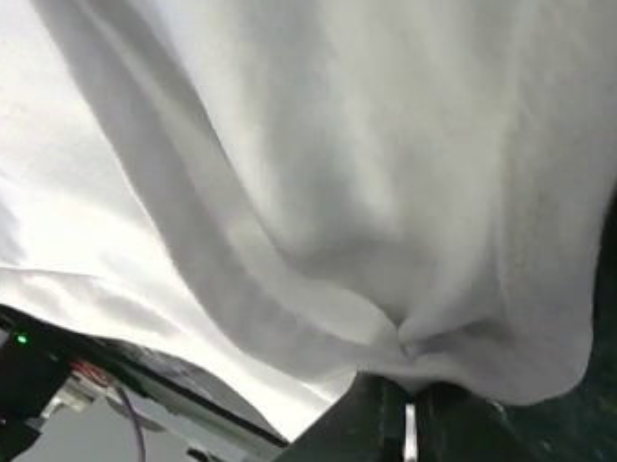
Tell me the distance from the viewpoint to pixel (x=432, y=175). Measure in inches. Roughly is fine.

4 in

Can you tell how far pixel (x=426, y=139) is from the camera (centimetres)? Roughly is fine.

10 cm

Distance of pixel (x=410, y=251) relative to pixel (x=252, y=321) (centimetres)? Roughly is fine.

5 cm

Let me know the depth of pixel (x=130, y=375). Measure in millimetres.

588 mm

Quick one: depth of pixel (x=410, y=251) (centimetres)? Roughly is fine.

12 cm

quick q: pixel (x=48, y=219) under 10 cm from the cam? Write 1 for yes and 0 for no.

0

